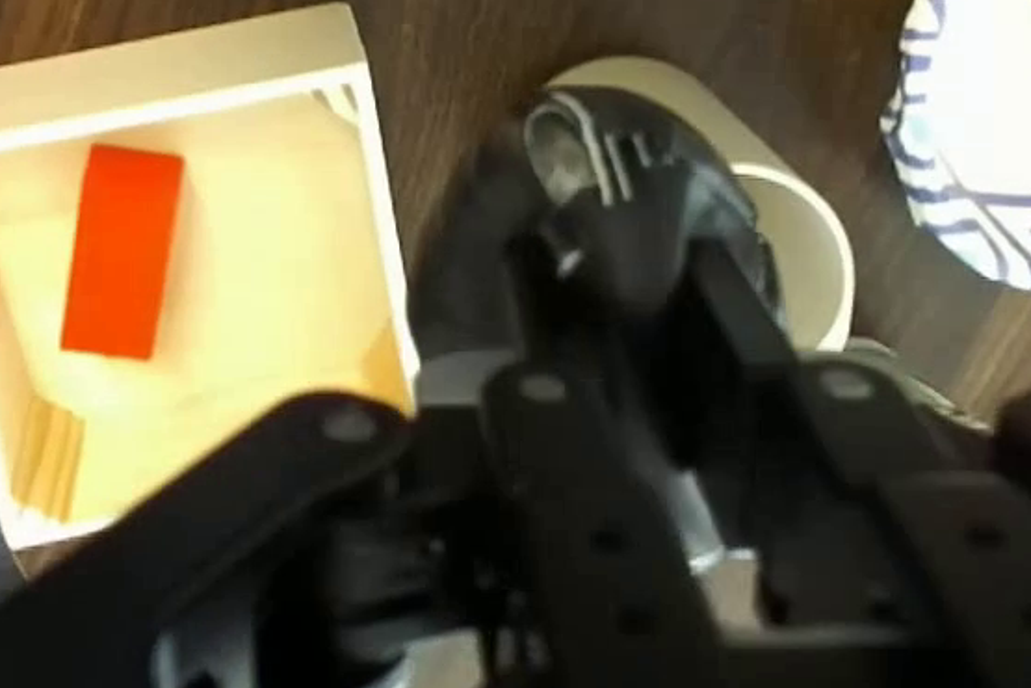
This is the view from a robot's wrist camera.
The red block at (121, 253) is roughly 0.030 metres across.
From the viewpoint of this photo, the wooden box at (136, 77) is 0.389 metres away.
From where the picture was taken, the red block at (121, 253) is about 0.417 metres away.
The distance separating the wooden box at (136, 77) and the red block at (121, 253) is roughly 0.060 metres.
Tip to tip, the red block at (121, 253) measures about 0.065 metres.
